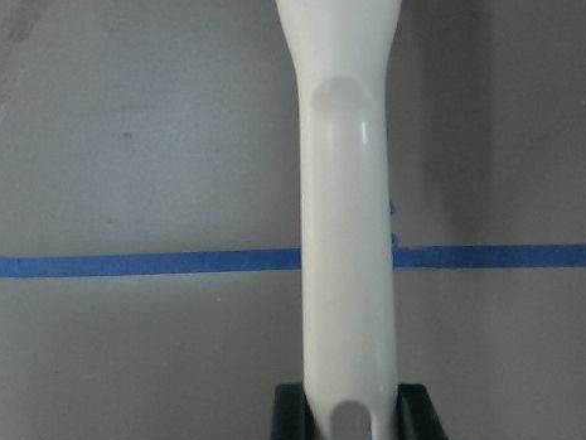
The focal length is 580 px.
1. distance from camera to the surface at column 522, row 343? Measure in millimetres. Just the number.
254
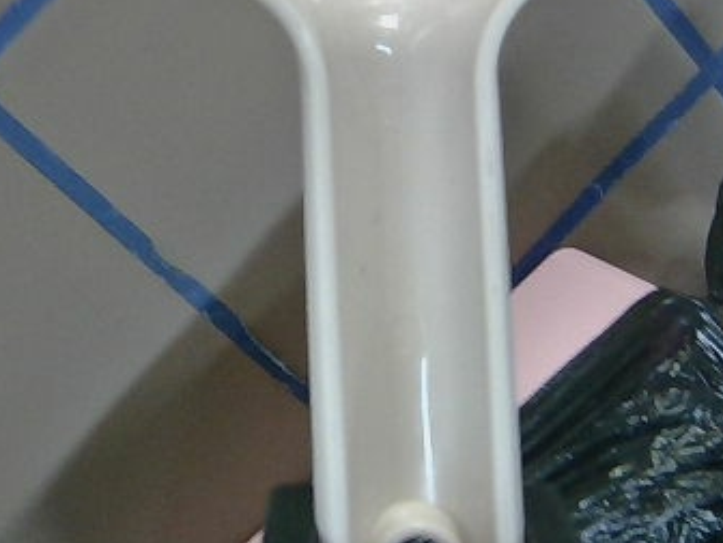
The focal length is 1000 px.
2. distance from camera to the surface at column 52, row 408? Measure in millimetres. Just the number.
422
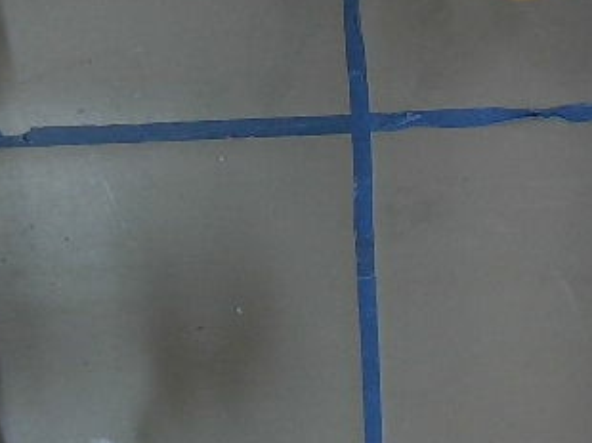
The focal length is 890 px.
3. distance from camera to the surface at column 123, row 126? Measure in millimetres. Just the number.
483
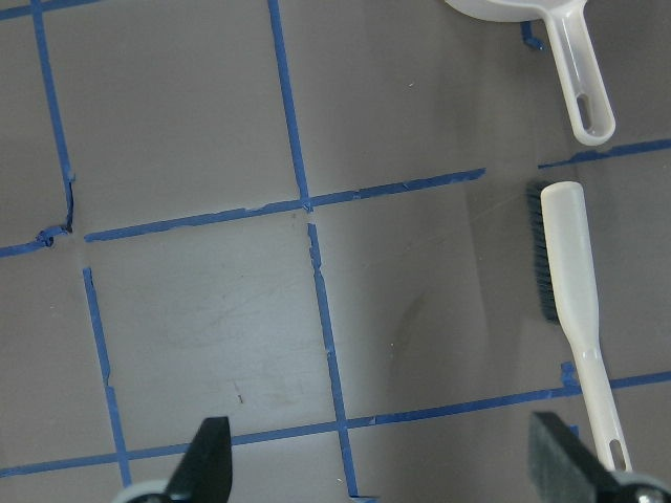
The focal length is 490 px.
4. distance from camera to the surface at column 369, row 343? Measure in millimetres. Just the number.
510
